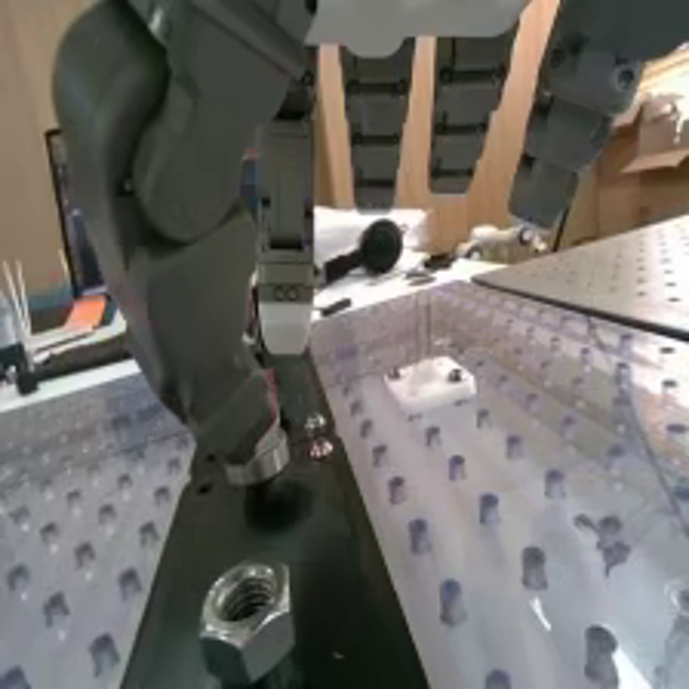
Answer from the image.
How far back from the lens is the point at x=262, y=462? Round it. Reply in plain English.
The point at x=262, y=462 is at a depth of 15 centimeters.
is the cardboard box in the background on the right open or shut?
open
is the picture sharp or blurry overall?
blurry
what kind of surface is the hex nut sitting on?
a flat black strip
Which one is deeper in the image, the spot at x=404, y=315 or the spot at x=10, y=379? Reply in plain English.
Ranking the spot at x=10, y=379 and the spot at x=404, y=315 by depth, the farther comes out as the spot at x=10, y=379.
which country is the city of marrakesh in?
morocco
